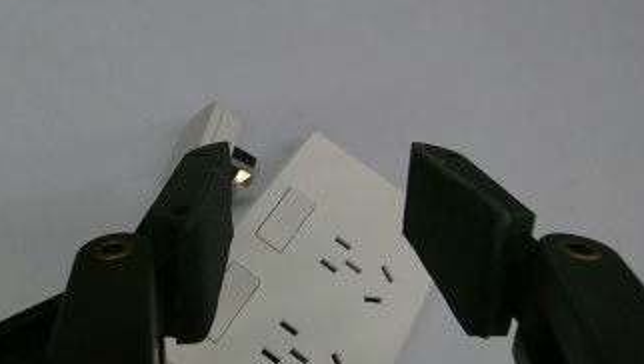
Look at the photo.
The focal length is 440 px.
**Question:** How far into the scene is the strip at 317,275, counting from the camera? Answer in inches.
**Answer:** About 7.2 in.

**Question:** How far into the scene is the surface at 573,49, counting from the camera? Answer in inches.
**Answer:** About 13.6 in.

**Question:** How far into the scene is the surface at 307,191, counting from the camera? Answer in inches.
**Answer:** About 7.9 in.

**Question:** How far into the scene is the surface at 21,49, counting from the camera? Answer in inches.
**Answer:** About 8.5 in.

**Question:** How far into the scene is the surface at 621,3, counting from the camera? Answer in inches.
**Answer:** About 15.4 in.

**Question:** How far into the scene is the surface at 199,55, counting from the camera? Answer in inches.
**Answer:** About 9.7 in.

